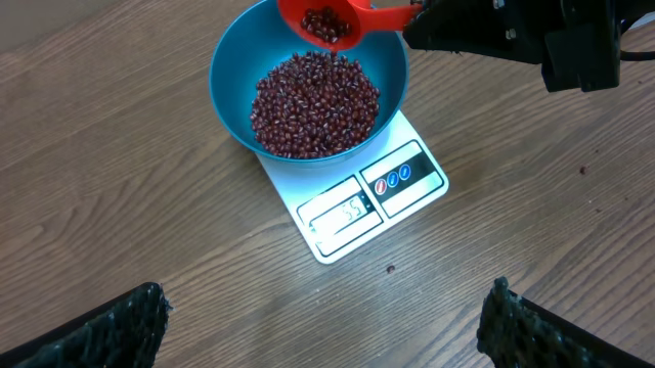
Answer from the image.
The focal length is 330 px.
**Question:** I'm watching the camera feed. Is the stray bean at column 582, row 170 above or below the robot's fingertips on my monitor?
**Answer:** above

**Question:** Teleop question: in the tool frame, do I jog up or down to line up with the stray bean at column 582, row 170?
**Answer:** down

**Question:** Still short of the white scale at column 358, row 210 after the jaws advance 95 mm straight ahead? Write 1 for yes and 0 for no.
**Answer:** 1

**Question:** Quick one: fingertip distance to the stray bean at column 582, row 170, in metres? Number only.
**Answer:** 0.365

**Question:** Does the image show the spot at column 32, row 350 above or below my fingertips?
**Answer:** below

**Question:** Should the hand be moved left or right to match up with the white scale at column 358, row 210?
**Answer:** right

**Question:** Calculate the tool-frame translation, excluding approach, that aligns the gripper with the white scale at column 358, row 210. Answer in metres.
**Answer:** right by 0.029, down by 0.093

